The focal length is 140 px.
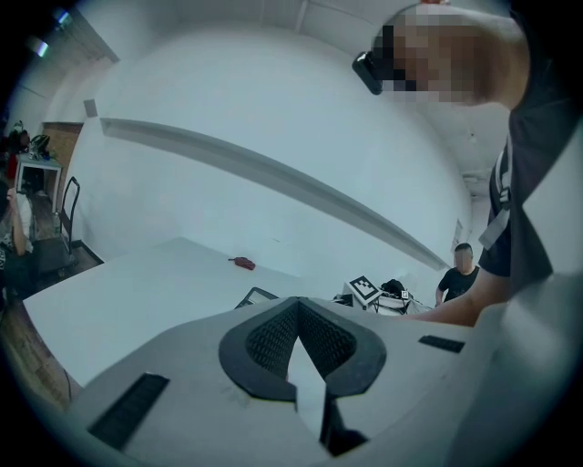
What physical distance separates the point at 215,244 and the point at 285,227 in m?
0.494

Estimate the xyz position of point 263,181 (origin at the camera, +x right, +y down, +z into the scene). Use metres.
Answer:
(-0.182, -0.322, 0.838)

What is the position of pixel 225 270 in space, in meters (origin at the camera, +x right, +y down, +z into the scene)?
(-0.374, 0.219, 0.710)

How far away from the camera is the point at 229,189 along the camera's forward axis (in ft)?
2.680

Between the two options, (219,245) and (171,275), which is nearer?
(171,275)

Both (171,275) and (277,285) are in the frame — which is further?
(277,285)

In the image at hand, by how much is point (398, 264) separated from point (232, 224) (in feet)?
4.771

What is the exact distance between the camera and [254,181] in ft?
2.728

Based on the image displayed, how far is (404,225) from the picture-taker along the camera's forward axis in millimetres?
975

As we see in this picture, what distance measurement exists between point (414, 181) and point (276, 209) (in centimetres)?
122.8

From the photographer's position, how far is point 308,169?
77.9 centimetres

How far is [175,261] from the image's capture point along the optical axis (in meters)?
0.553

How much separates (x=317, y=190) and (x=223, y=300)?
32.00 inches

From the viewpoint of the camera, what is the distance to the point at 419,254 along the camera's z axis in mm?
1120

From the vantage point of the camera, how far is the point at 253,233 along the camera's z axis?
0.884m

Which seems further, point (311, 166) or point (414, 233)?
point (414, 233)

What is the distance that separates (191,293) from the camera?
1.449ft
